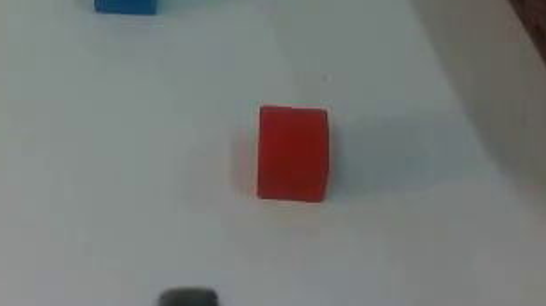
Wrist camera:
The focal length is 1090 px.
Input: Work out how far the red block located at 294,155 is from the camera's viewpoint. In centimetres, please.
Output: 45.4
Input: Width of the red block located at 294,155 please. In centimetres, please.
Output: 3.0
